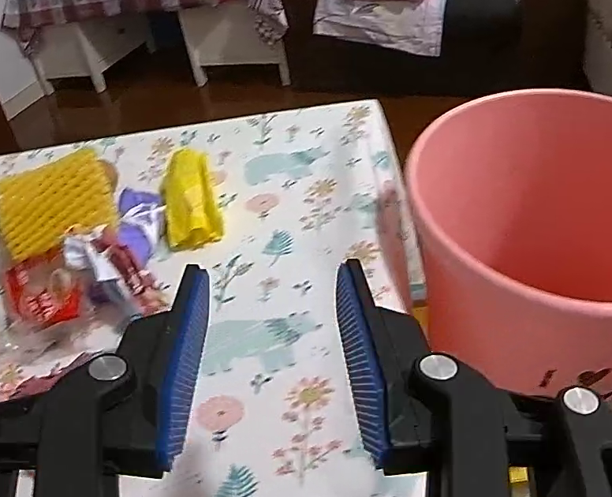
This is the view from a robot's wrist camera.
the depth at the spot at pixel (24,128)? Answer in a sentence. I'd estimate 1772 mm.
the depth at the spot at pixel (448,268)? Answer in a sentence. I'd estimate 239 mm.
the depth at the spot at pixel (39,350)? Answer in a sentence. I'd estimate 267 mm.
